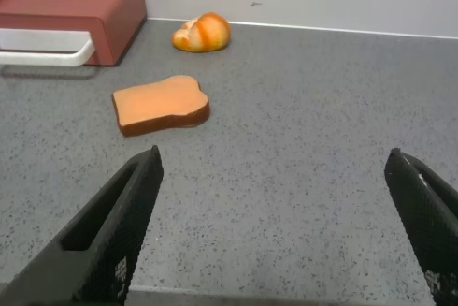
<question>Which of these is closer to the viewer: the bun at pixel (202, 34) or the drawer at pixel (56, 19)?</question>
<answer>I'd say the drawer.</answer>
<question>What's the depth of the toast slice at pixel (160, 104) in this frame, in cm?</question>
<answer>Looks like 39.3 cm.</answer>
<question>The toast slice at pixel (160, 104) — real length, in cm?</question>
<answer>Probably 11.6 cm.</answer>
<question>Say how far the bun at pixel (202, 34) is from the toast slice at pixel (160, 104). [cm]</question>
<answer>Straight line: 19.8 cm.</answer>
